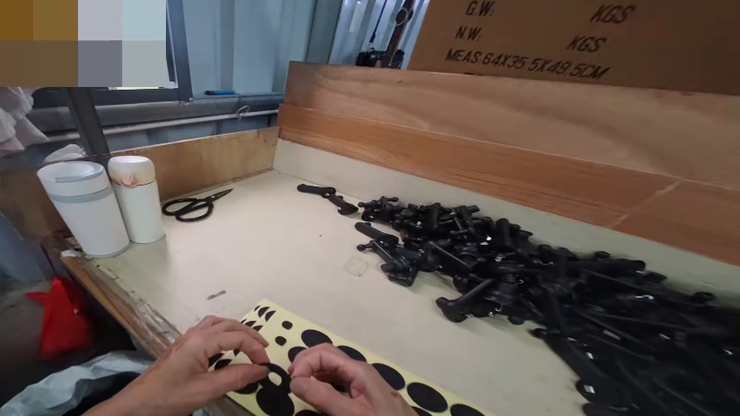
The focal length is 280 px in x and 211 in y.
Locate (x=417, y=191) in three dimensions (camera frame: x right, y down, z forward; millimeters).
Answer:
(93, -46, 699)

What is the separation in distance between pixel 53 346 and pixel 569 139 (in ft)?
3.708

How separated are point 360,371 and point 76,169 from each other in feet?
1.398

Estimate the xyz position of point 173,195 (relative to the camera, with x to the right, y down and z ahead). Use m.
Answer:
(-0.421, -0.042, 0.523)

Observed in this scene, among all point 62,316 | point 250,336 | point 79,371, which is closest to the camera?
point 250,336

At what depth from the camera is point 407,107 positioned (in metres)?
0.625

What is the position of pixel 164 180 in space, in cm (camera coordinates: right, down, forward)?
(-40.2, -7.9, 47.3)

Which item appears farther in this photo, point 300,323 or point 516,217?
point 516,217

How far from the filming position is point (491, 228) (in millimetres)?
630

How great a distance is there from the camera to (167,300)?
11.97 inches

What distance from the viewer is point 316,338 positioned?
1.087ft

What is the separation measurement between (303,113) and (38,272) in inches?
32.36

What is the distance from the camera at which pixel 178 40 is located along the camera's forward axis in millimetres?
470

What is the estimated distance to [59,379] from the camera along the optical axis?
0.874 feet

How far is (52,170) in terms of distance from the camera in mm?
234

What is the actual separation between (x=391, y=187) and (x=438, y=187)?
94 mm

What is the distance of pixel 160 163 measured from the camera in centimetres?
44.5

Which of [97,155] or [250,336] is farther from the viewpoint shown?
[97,155]

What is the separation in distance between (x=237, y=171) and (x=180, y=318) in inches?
20.31

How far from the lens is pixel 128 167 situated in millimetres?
299

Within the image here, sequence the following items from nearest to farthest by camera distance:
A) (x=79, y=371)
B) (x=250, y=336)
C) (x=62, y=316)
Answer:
(x=250, y=336)
(x=79, y=371)
(x=62, y=316)

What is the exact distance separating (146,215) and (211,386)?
34.5 centimetres

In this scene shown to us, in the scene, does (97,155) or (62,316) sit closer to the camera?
(97,155)
